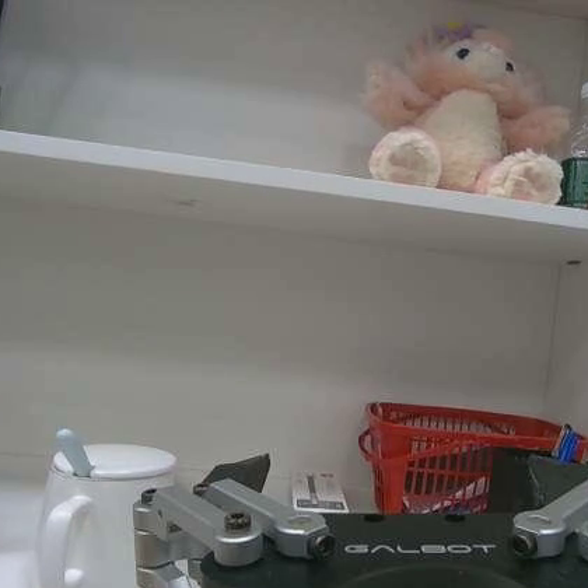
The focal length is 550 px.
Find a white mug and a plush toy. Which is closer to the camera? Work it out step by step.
White mug: pixel (83, 573), depth ≈ 36.0 cm
Plush toy: pixel (472, 126), depth ≈ 60.9 cm
Depths: 36.0 < 60.9
Closer to the camera: white mug
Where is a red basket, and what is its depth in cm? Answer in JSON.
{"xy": [429, 454], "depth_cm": 56.1}
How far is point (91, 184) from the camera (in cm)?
55.8
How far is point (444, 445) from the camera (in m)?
0.560
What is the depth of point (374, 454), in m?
0.609
